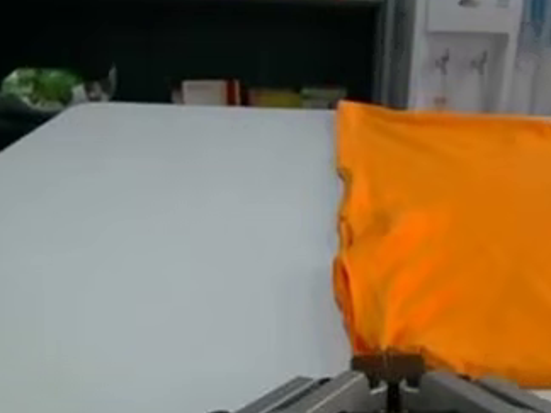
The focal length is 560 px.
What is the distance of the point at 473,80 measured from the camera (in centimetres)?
152.7

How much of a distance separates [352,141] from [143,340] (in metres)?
0.31

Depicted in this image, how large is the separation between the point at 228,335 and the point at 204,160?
0.25 m

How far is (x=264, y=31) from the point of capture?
1822 millimetres

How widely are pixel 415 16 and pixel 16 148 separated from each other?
1181 millimetres

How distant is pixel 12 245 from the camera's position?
36.1cm

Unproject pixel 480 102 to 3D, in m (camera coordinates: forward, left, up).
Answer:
(1.560, -0.593, 0.301)

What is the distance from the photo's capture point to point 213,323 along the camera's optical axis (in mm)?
282

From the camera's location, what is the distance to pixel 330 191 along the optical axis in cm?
43.2

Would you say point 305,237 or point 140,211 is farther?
point 140,211

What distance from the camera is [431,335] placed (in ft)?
0.86

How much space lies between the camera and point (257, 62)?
1.86 meters

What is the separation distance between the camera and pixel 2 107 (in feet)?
5.77

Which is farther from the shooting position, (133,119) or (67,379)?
(133,119)

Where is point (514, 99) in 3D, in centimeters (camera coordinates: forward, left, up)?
(190.5, -85.1, 38.4)

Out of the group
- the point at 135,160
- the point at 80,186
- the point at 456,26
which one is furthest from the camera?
the point at 456,26

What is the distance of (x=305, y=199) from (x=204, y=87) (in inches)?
57.74

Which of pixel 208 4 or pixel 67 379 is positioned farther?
pixel 208 4

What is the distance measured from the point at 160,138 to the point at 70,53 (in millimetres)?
1508

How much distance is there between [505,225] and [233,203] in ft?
0.64

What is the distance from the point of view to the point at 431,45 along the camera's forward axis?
1.47m

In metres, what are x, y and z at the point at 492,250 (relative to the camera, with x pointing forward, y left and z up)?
(0.336, -0.137, -0.028)

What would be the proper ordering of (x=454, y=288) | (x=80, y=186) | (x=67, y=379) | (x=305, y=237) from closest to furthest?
1. (x=67, y=379)
2. (x=454, y=288)
3. (x=305, y=237)
4. (x=80, y=186)
